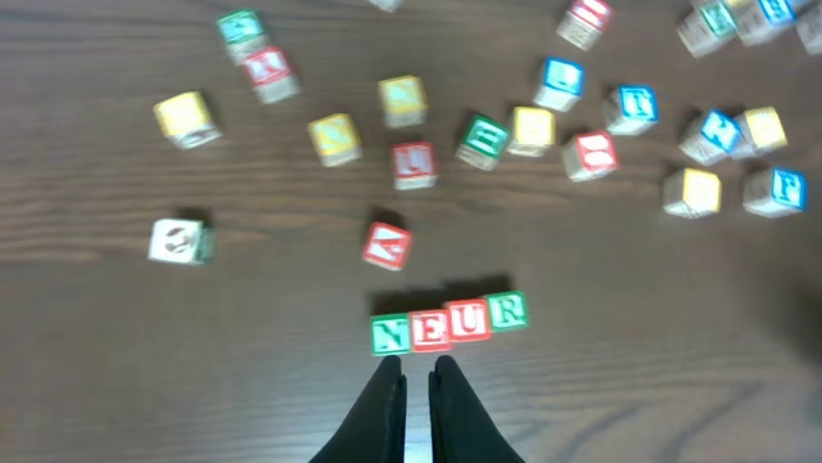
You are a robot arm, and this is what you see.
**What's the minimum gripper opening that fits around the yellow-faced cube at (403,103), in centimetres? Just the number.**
3.7

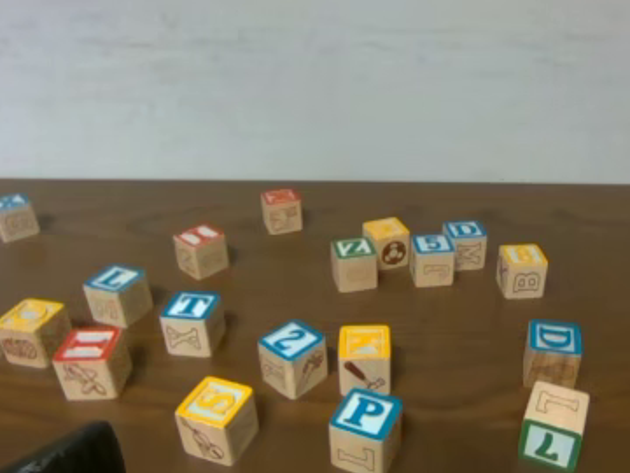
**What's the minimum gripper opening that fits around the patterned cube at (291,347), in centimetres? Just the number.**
4.5

